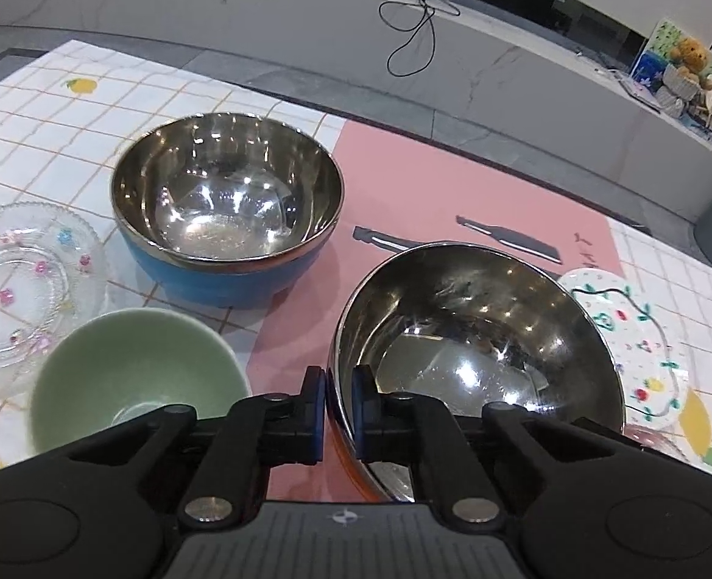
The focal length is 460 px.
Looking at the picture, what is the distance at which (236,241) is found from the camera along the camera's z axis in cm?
25.0

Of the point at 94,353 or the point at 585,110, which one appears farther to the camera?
the point at 585,110

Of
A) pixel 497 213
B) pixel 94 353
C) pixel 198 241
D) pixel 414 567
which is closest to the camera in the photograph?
pixel 414 567

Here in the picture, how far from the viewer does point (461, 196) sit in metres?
0.377

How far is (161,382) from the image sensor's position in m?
0.196

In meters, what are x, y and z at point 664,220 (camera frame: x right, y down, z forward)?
(1.082, -0.228, 1.315)

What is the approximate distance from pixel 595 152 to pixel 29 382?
1529 mm

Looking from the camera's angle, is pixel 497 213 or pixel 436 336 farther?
pixel 497 213

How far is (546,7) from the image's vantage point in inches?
48.09

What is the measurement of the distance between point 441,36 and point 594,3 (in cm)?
59.4

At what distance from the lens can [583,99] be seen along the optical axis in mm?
1171

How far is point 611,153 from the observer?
1273 millimetres

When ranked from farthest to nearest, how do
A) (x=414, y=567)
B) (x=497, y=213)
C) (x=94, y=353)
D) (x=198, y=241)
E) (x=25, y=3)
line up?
(x=25, y=3) > (x=497, y=213) > (x=198, y=241) > (x=94, y=353) > (x=414, y=567)

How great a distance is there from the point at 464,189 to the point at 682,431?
0.914 ft

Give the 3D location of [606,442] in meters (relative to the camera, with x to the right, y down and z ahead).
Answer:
(0.051, 0.032, 0.079)

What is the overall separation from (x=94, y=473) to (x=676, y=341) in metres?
0.408

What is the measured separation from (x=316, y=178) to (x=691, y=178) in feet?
5.196

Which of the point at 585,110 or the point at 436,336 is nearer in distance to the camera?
the point at 436,336

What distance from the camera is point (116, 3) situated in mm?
1161

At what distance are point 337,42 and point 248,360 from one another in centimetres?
121.9

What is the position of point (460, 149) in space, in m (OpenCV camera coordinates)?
(0.292, -0.388, 1.204)

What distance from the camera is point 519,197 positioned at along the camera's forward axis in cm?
40.3

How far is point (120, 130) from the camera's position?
13.14 inches
